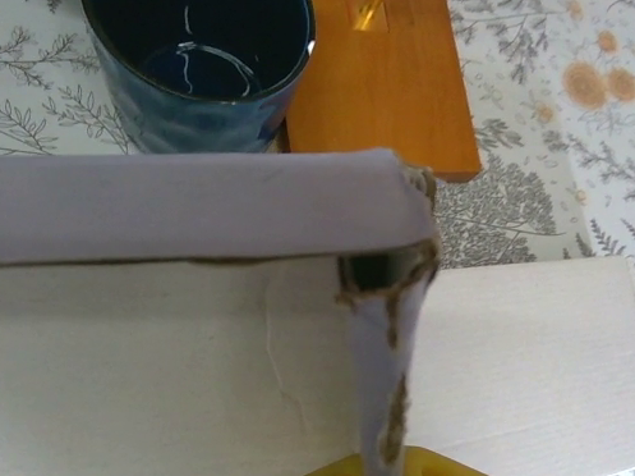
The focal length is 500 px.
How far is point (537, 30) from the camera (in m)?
0.380
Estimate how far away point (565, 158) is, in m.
0.364
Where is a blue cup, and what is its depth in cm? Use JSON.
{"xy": [202, 59], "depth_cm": 26.2}
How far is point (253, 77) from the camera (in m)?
0.266
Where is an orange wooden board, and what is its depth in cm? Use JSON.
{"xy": [383, 85], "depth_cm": 29.9}
